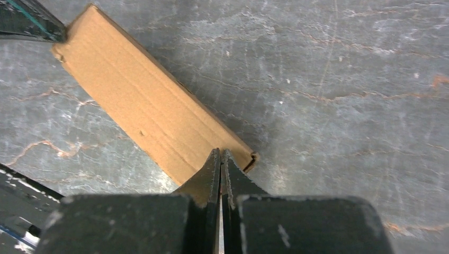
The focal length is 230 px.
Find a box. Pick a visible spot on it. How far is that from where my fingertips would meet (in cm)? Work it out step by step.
Where the fingertips would meet: pixel (220, 153), depth ≈ 15.0 cm
Box: pixel (158, 112), depth ≈ 16.1 cm
Ahead = object depth - fingertip depth = 16.1 - 15.0 = 1.1 cm
Right of the fingertips ≈ -4.4 cm
Down from the fingertips ≈ -2.7 cm
Straight-line distance = √(ahead² + right² + down²) = √(1.1² + (-4.4)² + (-2.7)²) = 5.3 cm
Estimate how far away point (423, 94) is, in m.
0.221
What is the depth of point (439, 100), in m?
0.219
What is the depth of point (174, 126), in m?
0.158
